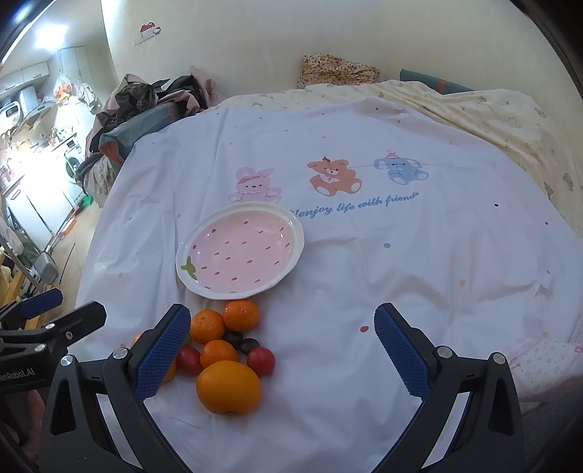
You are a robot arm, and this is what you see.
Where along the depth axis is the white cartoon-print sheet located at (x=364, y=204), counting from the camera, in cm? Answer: Roughly 37.6 centimetres
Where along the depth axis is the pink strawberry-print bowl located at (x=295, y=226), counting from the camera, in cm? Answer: Roughly 34.5 centimetres
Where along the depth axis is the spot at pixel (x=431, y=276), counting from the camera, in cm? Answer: Roughly 25.2 centimetres
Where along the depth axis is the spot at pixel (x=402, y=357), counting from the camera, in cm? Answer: Roughly 7.3 centimetres
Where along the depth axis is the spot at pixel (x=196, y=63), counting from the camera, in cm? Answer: Roughly 110.6 centimetres
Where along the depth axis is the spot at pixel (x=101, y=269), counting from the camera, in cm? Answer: Roughly 31.5 centimetres
